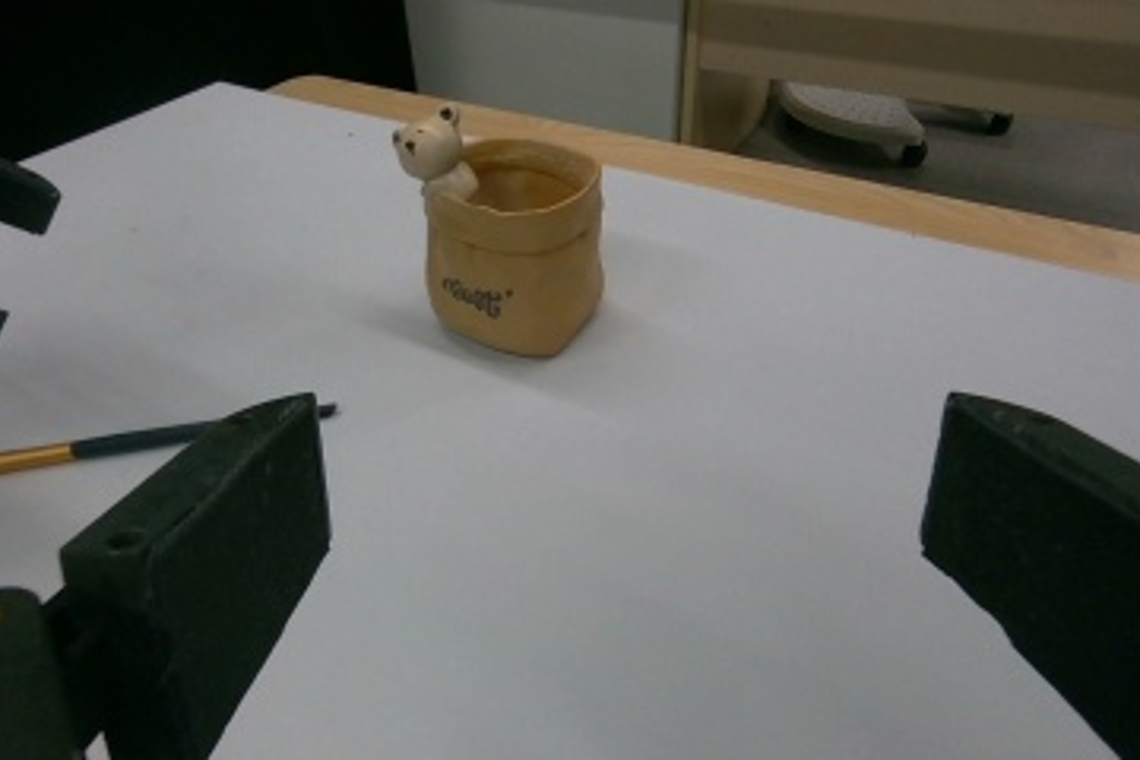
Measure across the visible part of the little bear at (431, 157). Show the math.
Real size ≈ 2.4 cm
Edges: (402, 166), (460, 150)
Apparent size = √((460 - 402)² + (166 - 150)²) = 60 px
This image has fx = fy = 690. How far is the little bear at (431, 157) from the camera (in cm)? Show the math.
Distance from the camera = focal length · real size / apparent size = 690 · 2.4 / 60 = 27.6 cm
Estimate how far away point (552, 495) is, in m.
0.261
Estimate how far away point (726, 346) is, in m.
0.322
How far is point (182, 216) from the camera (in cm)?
44.2
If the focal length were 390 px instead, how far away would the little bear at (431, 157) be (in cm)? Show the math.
Distance from the camera = focal length · real size / apparent size = 390 · 2.4 / 60 = 15.6 cm
